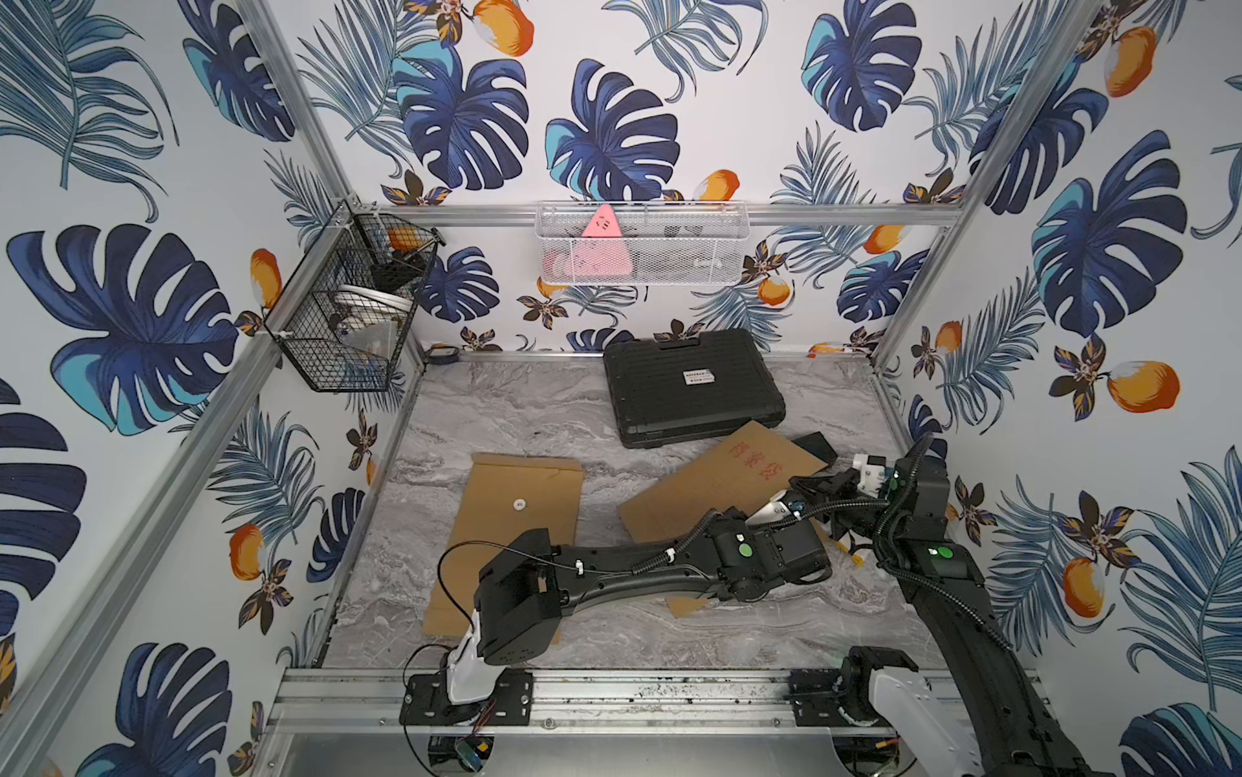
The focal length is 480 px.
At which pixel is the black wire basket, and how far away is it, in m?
(377, 267), 0.992 m
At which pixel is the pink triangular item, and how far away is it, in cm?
(602, 246), 93.8 cm
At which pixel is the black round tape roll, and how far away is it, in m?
(438, 354), 1.238 m
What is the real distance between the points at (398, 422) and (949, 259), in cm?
128.2
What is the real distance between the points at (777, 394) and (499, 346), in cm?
71.4
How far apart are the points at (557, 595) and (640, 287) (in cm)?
82.3
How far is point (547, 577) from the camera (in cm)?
49.7
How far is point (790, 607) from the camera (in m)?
0.86
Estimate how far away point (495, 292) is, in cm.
113.8
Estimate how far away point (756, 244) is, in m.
1.03
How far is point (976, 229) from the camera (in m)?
0.95
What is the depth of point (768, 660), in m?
0.80
